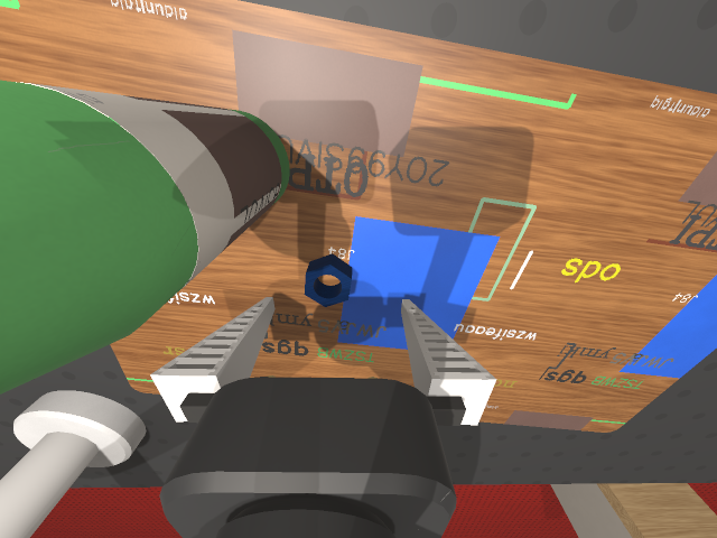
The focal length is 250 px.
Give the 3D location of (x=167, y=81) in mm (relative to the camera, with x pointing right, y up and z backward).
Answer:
(-81, 80, -106)

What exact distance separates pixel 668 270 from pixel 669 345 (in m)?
0.075

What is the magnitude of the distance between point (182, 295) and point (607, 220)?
255 millimetres

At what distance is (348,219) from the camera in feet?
0.446

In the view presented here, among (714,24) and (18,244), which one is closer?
(18,244)

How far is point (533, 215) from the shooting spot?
0.135 metres

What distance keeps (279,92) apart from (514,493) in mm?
2671

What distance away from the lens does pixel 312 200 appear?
5.15 inches

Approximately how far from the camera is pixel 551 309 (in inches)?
6.57

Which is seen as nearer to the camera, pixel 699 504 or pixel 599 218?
pixel 599 218

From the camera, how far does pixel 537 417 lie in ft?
0.753

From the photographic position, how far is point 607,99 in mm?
109

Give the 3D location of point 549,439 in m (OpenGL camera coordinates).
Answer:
(0.192, -0.171, -0.250)

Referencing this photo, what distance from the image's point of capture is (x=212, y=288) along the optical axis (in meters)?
0.159

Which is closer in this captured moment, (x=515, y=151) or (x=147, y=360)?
(x=515, y=151)

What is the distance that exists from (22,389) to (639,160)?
45.7 centimetres

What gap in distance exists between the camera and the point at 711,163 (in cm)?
12.1
